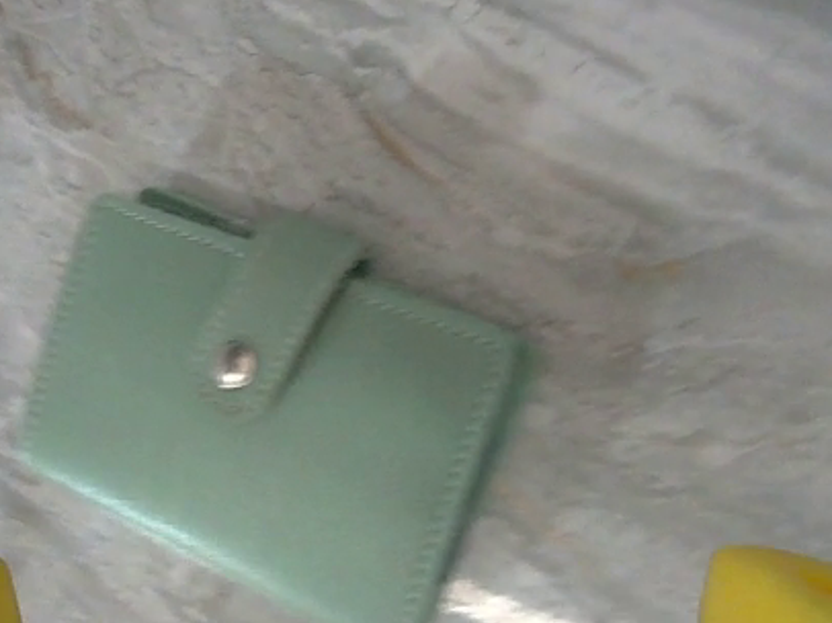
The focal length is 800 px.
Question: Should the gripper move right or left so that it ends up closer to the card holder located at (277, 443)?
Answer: left

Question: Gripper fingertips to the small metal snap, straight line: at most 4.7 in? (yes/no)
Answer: yes

